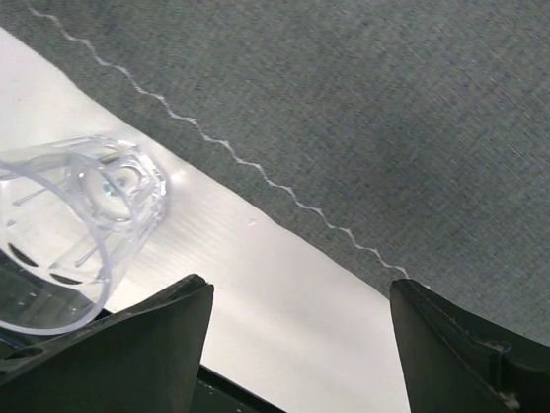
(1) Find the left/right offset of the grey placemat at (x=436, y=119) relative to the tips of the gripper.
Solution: right by 74 mm
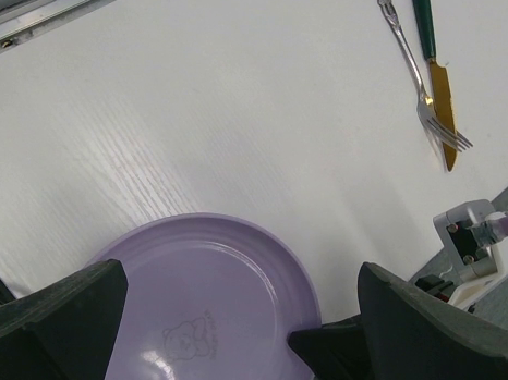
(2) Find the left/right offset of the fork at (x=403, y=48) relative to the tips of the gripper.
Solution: right by 151 mm
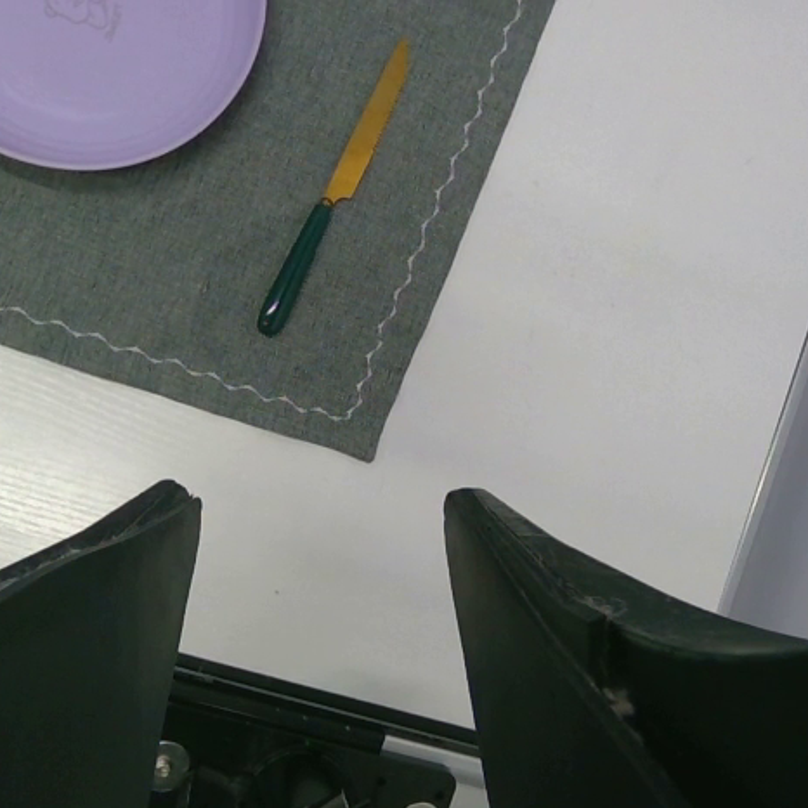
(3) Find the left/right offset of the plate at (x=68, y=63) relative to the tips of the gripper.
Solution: left by 141 mm
